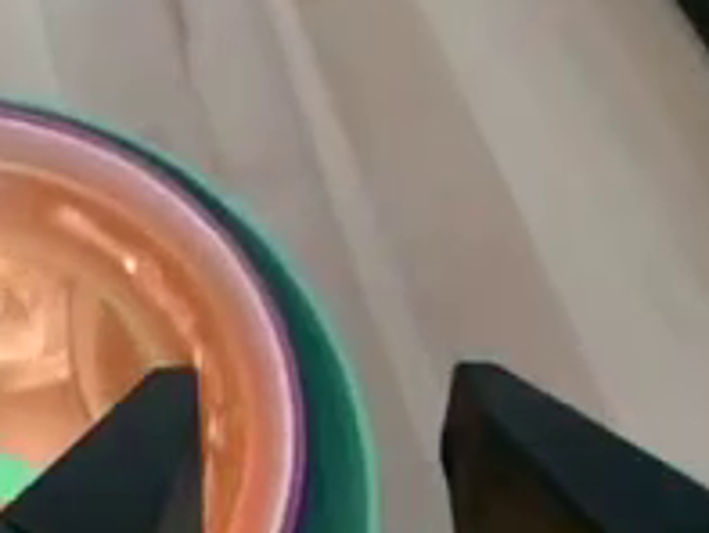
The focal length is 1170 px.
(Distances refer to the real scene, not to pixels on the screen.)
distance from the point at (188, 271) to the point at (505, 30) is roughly 19.5 centimeters
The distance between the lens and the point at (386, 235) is 38.7 centimeters.
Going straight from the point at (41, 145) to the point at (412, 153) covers 13.9 centimeters.
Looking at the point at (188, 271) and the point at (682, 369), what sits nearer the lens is the point at (188, 271).
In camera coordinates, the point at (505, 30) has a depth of 44.8 centimeters.
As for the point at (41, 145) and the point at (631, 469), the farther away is the point at (41, 145).
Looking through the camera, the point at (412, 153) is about 40.9 centimeters away.
